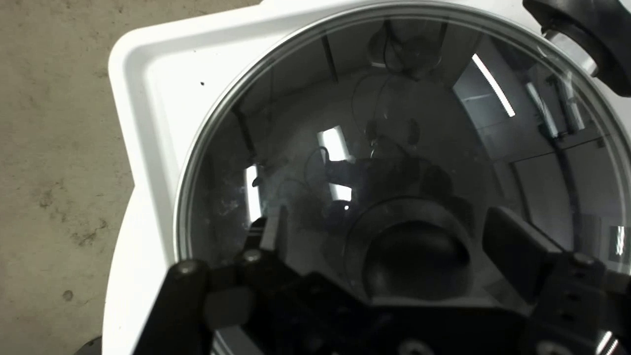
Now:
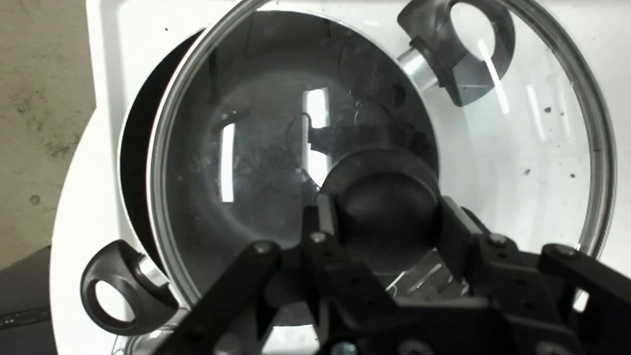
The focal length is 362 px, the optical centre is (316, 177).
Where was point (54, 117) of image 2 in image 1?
[77, 205]
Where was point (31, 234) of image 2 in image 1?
[69, 332]
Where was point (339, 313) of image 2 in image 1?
on the gripper
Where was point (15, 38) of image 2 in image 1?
[29, 134]
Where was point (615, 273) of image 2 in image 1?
on the gripper
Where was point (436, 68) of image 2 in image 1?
[593, 47]
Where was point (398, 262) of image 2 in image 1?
moved
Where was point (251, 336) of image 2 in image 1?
on the gripper
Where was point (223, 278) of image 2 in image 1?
on the gripper
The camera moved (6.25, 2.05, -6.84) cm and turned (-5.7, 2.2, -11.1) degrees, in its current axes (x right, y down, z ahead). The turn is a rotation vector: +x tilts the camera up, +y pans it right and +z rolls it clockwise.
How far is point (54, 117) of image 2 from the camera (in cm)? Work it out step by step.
Same point in image 1: (77, 205)
Lens distortion: small
With the camera's turn undone = (77, 205) rotated by (5.7, -2.2, 11.1) degrees = (58, 120)
Disparity in x = 58 - 54 = 4 px, too small to triangulate
Estimated depth ≈ 116.3 cm
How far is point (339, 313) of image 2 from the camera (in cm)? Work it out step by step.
Same point in image 1: it moves with the camera, so can't triangulate
Estimated depth ≈ 9.1 cm
